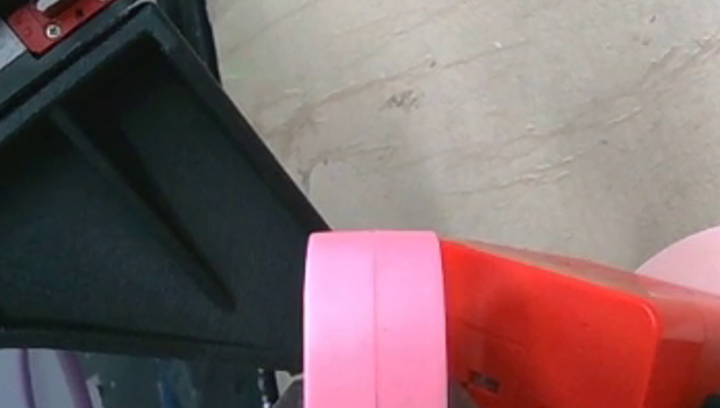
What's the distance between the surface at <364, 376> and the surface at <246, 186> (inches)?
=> roughly 2.8 inches
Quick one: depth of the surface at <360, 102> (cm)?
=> 32.9 centimetres.
